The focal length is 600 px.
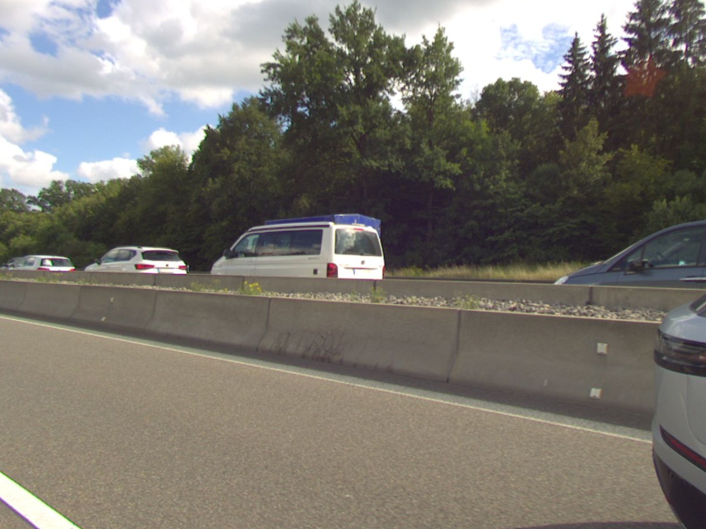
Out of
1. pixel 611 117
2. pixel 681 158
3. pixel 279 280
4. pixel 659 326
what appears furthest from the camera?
pixel 611 117

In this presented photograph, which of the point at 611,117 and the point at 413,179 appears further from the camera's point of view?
the point at 611,117

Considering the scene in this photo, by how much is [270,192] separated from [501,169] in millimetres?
35252

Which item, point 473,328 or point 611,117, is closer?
point 473,328

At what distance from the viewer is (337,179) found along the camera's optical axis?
62.6m

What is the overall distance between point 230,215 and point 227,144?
8078 mm

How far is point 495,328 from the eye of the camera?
645 centimetres

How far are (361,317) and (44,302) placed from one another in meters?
11.0

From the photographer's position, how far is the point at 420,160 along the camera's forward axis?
47.7 m

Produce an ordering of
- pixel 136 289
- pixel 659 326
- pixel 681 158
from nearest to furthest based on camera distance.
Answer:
pixel 659 326 → pixel 136 289 → pixel 681 158

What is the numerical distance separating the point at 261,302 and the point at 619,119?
5539cm

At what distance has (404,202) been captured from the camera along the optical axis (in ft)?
189

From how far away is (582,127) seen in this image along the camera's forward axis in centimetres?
5772

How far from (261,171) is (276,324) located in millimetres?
66171

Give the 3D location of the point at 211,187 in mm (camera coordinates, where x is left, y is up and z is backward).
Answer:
(15974, 8541, -68267)

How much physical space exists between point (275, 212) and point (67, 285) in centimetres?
5404

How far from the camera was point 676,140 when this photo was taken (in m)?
52.2

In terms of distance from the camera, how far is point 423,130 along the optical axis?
53.7 meters

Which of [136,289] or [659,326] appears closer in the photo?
[659,326]

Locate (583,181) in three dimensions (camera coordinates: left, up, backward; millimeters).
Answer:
(-18157, 6364, -46024)

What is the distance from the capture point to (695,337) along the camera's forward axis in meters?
2.04

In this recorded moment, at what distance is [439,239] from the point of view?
3.12 metres

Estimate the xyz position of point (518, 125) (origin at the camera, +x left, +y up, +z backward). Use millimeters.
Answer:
(-18444, 15021, -65274)
